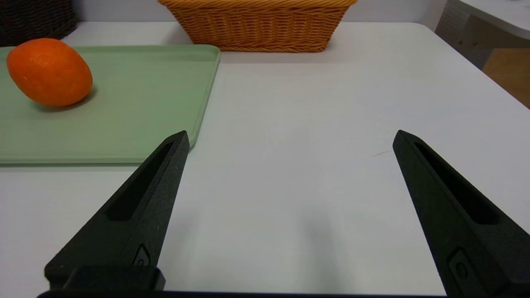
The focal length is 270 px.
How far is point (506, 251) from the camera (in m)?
0.064
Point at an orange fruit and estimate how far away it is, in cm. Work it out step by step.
Position in the image: (50, 72)
Edge pixels: (24, 93), (76, 51)
Size in the image = √((76 - 24)² + (93 - 51)²) = 67 px
Actual size ≈ 7.2 cm
Depth = focal length × actual size / size in the image = 270 × 7.2 / 67 = 29.0 cm
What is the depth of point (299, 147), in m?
0.278
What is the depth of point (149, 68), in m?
0.407
